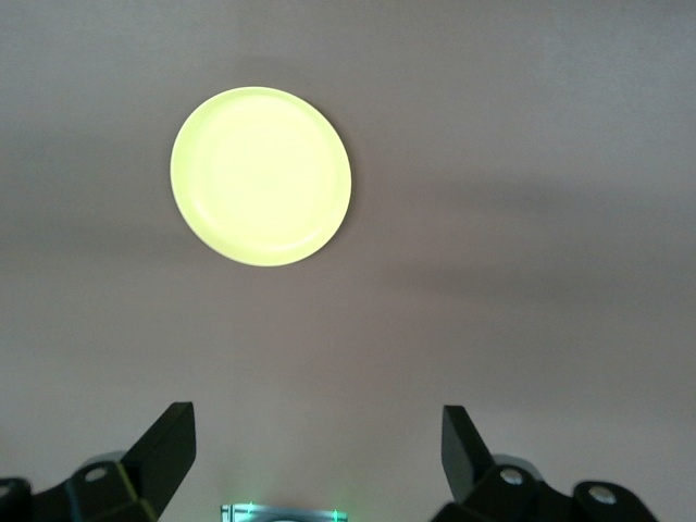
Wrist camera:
### What's the bright yellow round plate located at (x=262, y=168)'s width in centimetres? A rough figure will do. Leave out the unit.
18

### How far back from the lens is the bright yellow round plate located at (x=262, y=168) in centimetres? A rough figure will do. Leave out the unit.
44

